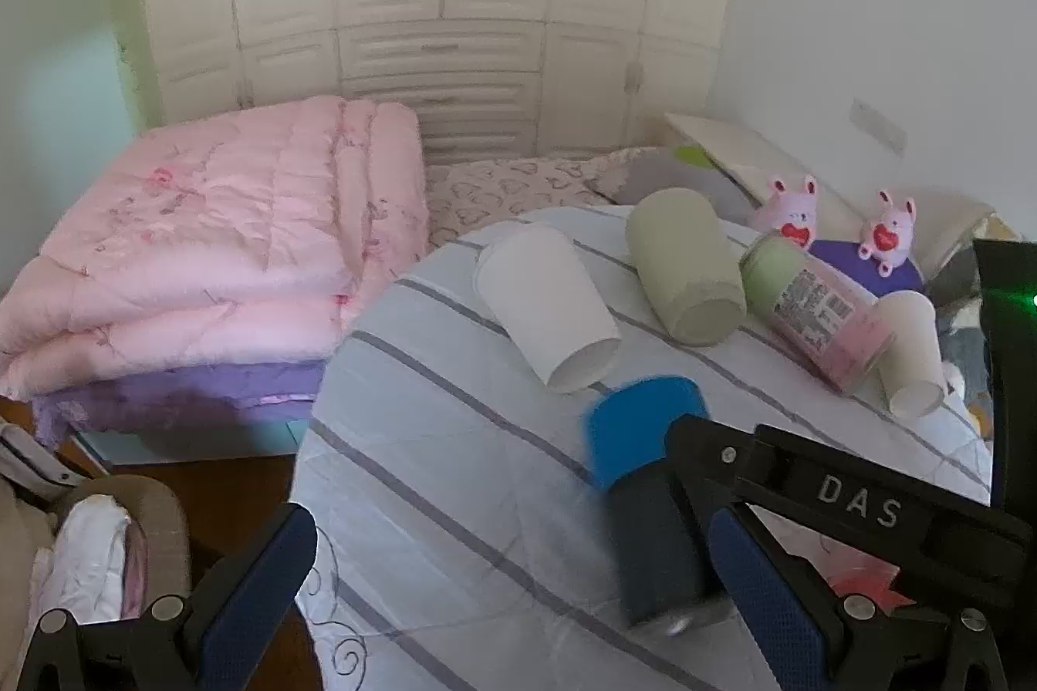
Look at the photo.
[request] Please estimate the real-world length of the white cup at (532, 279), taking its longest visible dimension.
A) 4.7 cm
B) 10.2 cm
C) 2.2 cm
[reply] B) 10.2 cm
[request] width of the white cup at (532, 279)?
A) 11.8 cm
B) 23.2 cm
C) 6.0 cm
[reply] C) 6.0 cm
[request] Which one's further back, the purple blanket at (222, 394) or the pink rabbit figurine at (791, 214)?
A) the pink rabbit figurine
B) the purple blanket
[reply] B) the purple blanket
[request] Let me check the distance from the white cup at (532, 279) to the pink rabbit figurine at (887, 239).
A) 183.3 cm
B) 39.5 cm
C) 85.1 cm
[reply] C) 85.1 cm
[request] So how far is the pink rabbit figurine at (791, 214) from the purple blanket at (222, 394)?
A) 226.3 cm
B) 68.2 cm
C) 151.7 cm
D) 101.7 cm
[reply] D) 101.7 cm
